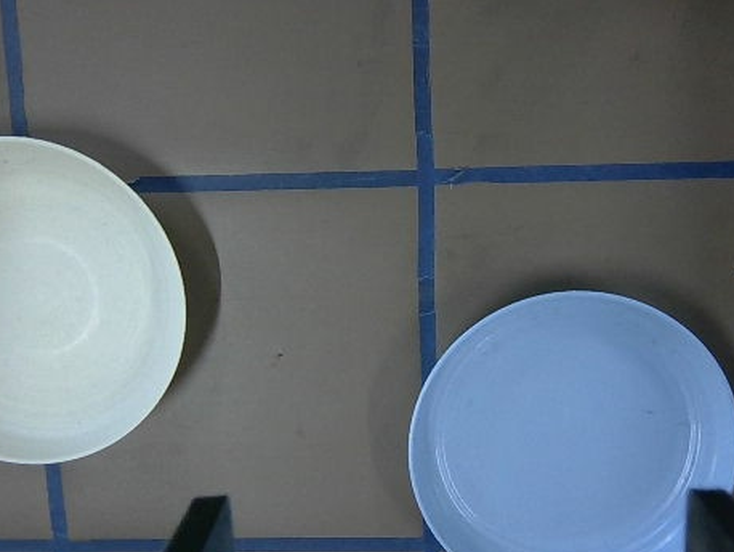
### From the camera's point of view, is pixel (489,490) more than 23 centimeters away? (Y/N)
Y.

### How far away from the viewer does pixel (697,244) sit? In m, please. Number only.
0.447

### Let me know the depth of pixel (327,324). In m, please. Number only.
0.474

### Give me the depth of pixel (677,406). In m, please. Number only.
0.464

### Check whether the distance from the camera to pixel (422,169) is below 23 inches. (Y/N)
Y.

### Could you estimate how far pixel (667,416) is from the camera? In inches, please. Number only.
18.4

